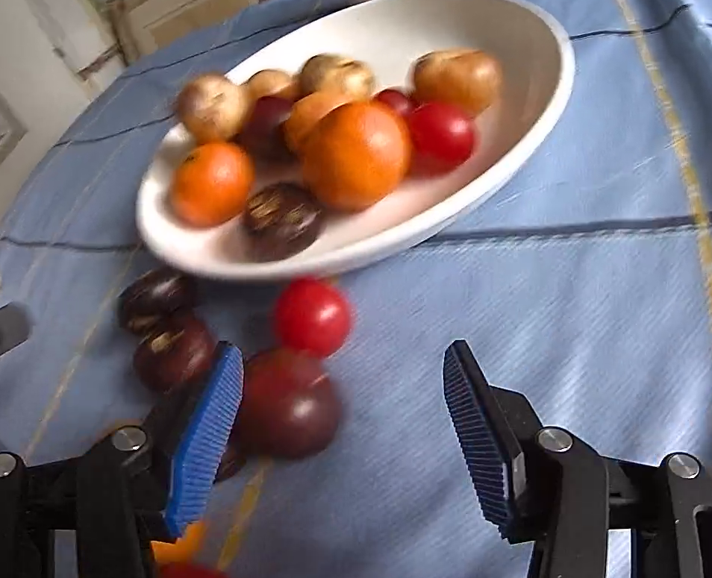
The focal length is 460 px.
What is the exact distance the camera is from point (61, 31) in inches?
44.70

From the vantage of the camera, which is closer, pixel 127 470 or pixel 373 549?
pixel 127 470

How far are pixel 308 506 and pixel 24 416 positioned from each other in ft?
0.690

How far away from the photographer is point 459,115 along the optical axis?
7.28 inches

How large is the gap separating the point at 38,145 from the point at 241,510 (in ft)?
4.903

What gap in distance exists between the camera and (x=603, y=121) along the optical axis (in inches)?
7.59

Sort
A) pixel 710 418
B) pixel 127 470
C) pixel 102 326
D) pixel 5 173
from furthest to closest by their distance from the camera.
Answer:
1. pixel 5 173
2. pixel 102 326
3. pixel 710 418
4. pixel 127 470

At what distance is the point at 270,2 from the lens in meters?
0.520

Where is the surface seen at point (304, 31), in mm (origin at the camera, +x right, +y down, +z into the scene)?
(-40, -197, 312)

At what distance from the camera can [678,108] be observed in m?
0.174

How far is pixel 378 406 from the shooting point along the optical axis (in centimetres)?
16.0

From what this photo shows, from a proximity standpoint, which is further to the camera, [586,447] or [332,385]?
[332,385]

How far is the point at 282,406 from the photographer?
0.138 meters

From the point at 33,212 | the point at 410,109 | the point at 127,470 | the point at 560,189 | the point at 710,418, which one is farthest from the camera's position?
the point at 33,212

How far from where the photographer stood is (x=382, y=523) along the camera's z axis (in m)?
0.134

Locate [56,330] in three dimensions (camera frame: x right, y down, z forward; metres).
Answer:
(-0.205, 0.035, 0.268)

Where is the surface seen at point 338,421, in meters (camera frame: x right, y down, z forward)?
(-0.006, 0.043, 0.146)

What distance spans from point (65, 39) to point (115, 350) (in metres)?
1.529

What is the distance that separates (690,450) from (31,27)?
5.665 ft

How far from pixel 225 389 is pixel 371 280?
0.322 ft

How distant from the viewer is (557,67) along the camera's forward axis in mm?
176

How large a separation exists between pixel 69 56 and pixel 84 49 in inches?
2.82
